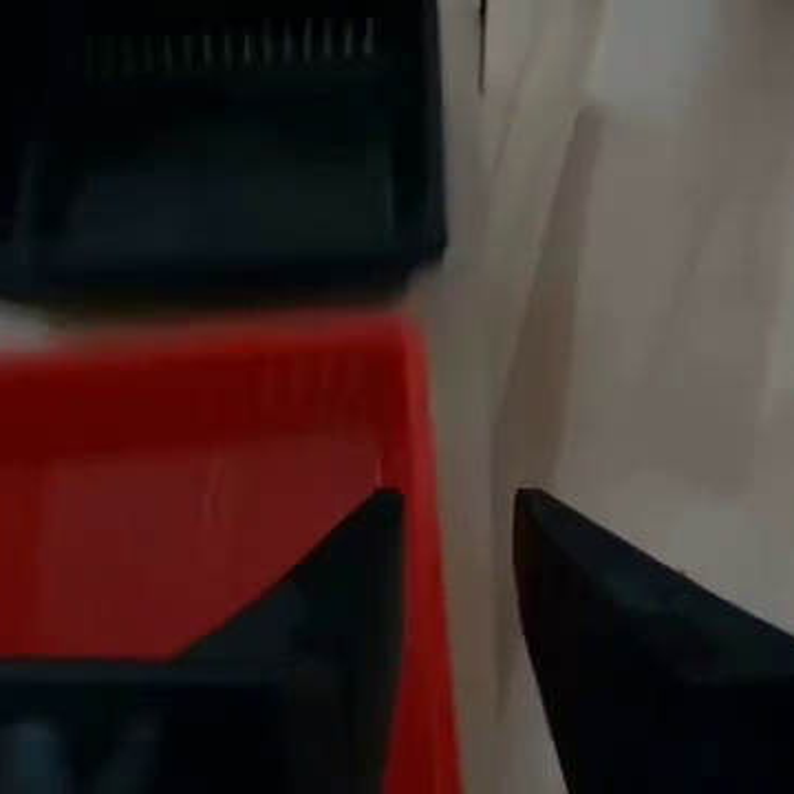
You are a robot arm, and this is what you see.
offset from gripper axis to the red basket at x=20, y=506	left by 0.127 metres; down by 0.047 metres
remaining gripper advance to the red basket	0.094 metres
